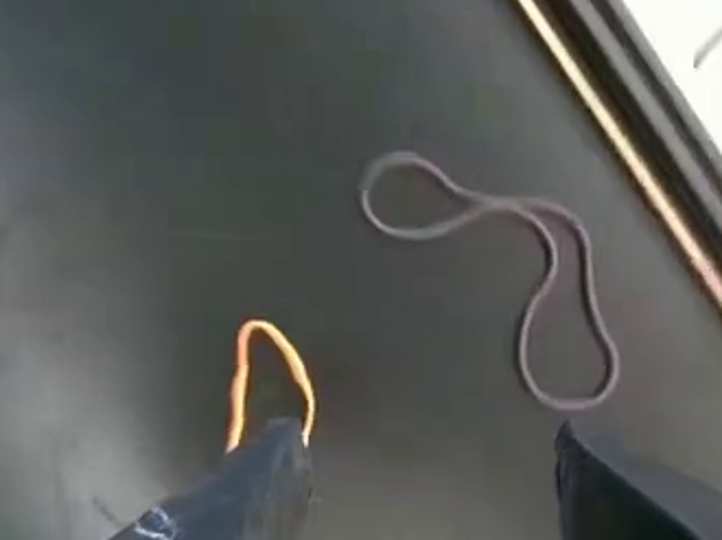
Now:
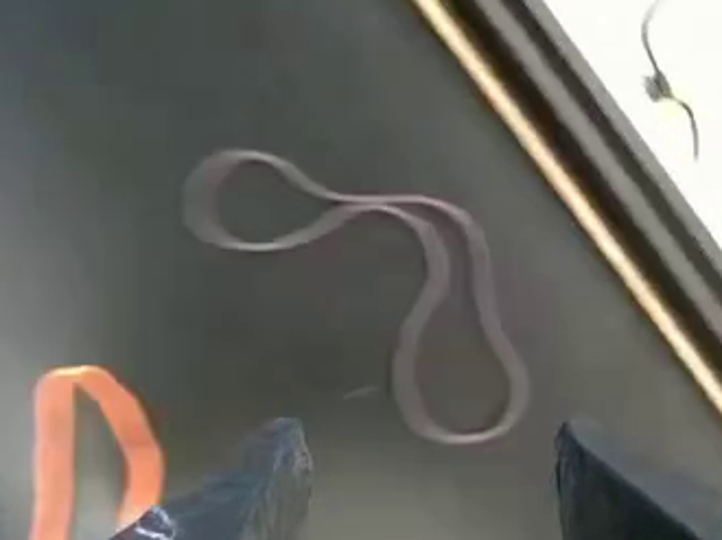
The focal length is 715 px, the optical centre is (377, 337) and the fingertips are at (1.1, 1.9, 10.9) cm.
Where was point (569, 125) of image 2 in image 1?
[655, 126]
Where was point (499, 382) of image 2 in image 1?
[602, 356]
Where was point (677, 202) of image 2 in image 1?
out of view
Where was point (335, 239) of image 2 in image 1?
[473, 232]
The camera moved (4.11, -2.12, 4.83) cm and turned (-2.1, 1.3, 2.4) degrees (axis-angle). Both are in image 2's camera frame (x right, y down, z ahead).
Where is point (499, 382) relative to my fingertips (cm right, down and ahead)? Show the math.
Match in image 1: (602, 356)
Lens distortion: small
Corrected for the turn = (602, 356) rotated by (2.1, -1.3, -2.4) degrees = (584, 321)
Parallax in x = 584 - 499 = 85 px
Pixels from centre = 584 - 377 = 207 px
Depth = (focal length · move right - pixels from centre · move ahead) / parallax = (715 · 4.11 - 207 · 4.83) / 85 = (2938.65 - 999.81) / 85 = 1938.84 / 85 = 22.8 cm
Right of the camera = (x - centre x) · depth / focal length = (499 - 377) · 22.8 / 715 = 3.9 cm
Down from the camera = (y - centre y) · depth / focal length = (382 - 337) · 22.8 / 715 = 1.4 cm
Offset = (right, down, depth) - fingertips = (3.9, 1.4, 22.8) - (1.1, 1.9, 10.9) = (2.8, -0.5, 11.9) cm
Would the fingertips close on that exact spot? no
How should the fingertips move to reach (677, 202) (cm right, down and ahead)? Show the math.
Match in image 1: out of view, so can't triangulate
Depth by eye ≈ 23.0 cm
Right of the camera = (x - centre x) · depth / focal length = (677 - 377) · 23.0 / 715 = 9.7 cm
Down from the camera = (y - centre y) · depth / focal length = (202 - 337) · 23.0 / 715 = -4.3 cm
Offset = (right, down, depth) - fingertips = (9.7, -4.3, 23.0) - (1.1, 1.9, 10.9) = (8.6, -6.2, 12.1) cm
Would the fingertips close on that exact spot? no
